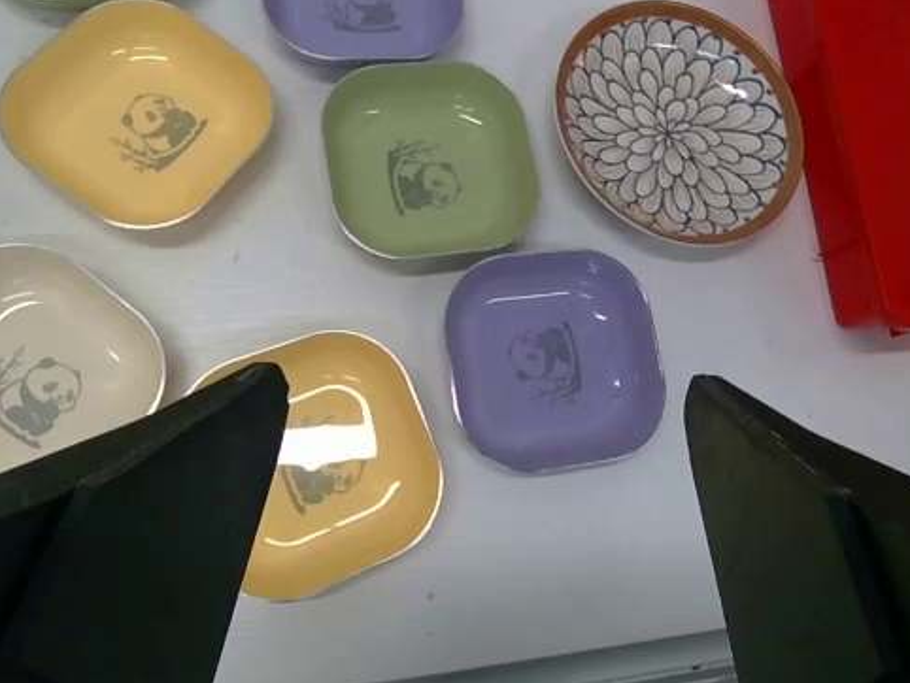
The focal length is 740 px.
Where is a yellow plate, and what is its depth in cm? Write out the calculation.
Position in the image: (136, 110)
Edges: (57, 36), (218, 187)
Size in pixels = √((218 - 57)² + (187 - 36)²) = 221 px
True size ≈ 13.5 cm
Distance = focal length × true size / size in pixels = 740 × 13.5 / 221 = 45.2 cm
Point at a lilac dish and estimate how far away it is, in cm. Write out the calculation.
Position in the image: (559, 387)
Edges: (539, 254), (571, 467)
Size in pixels = √((571 - 539)² + (467 - 254)²) = 215 px
True size ≈ 14.6 cm
Distance = focal length × true size / size in pixels = 740 × 14.6 / 215 = 50.3 cm
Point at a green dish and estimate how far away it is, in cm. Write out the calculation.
Position in the image: (429, 151)
Edges: (329, 170), (530, 147)
Size in pixels = √((530 - 329)² + (170 - 147)²) = 202 px
True size ≈ 14.5 cm
Distance = focal length × true size / size in pixels = 740 × 14.5 / 202 = 53.1 cm
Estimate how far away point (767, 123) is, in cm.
59.9
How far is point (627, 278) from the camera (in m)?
0.522
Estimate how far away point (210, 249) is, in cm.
48.6
